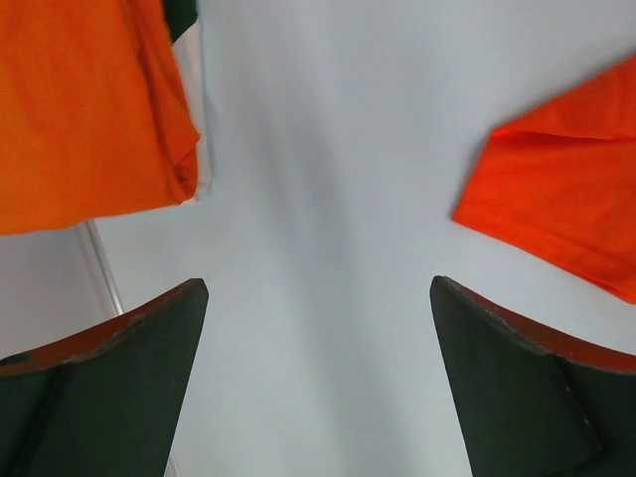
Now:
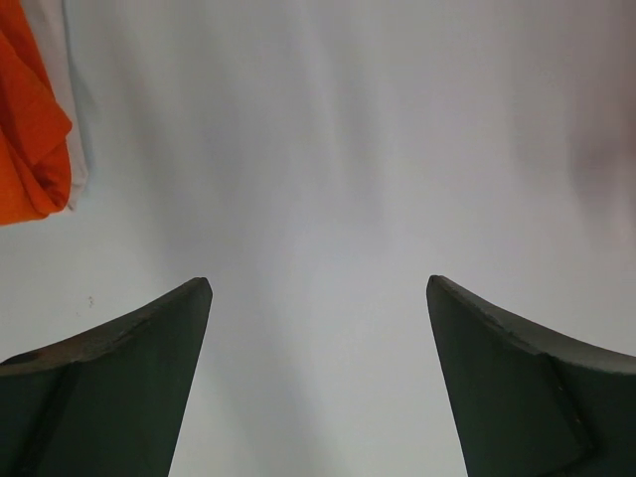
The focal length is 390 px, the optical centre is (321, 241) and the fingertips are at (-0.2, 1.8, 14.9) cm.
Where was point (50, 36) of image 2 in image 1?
[191, 74]
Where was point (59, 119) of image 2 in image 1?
[191, 132]
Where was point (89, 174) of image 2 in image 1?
[213, 175]
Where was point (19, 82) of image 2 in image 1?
[168, 107]
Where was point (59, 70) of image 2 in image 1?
[195, 97]
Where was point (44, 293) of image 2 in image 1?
[177, 266]
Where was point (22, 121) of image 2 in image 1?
[169, 134]
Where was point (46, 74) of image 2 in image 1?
[185, 100]
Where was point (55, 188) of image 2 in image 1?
[187, 182]
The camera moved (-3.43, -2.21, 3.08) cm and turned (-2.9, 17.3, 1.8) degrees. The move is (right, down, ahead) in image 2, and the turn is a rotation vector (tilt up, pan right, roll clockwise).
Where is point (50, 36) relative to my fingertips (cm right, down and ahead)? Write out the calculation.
Same point in image 1: (191, 74)
Lens distortion: small, but the parallax is too slight for a reliable depth
Depth by eye ≈ 21.1 cm
Right of the camera ≈ -14.9 cm
Down from the camera ≈ -11.3 cm
Offset = (right, down, depth) − fingertips = (-14.9, -11.3, 21.1) − (-0.2, 1.8, 14.9) = (-14.7, -13.1, 6.2) cm
Between the fingers? no
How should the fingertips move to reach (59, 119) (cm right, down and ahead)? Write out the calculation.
Same point in image 1: (191, 132)
Lens distortion: small, but the parallax is too slight for a reliable depth
Depth by eye ≈ 18.7 cm
Right of the camera ≈ -12.8 cm
Down from the camera ≈ -5.9 cm
Offset = (right, down, depth) − fingertips = (-12.8, -5.9, 18.7) − (-0.2, 1.8, 14.9) = (-12.6, -7.7, 3.8) cm
Between the fingers? no
